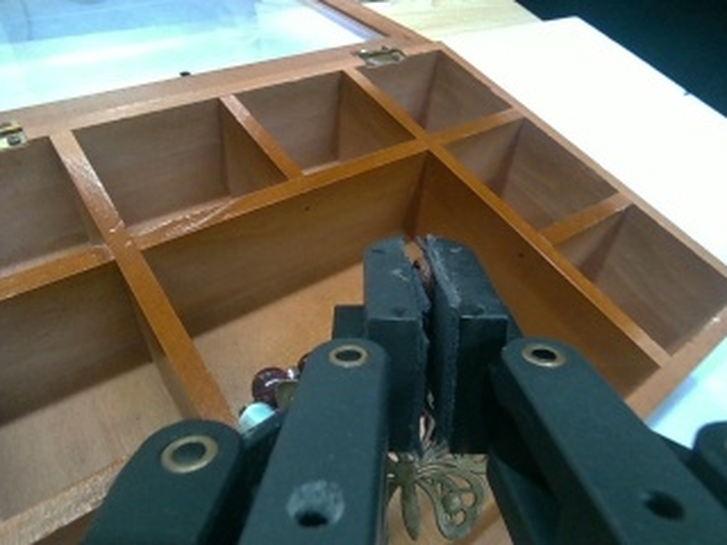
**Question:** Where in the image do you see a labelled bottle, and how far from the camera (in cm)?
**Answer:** This image doesn't seem to have a labelled bottle in it.

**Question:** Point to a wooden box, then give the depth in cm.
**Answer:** (166, 330), 13 cm

